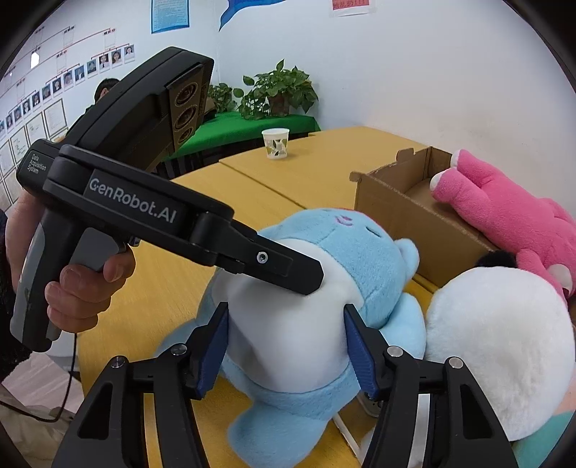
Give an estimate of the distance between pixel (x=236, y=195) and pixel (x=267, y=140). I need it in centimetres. 20.4
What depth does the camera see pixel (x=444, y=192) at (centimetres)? 29.5
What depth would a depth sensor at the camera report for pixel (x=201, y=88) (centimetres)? 8.8
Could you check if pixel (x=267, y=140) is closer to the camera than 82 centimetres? yes
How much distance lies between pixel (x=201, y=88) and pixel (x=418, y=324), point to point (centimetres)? 19.5
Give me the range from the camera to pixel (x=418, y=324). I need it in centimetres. 12.6
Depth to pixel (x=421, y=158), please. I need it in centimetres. 36.5
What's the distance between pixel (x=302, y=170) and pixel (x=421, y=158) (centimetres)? 26.3
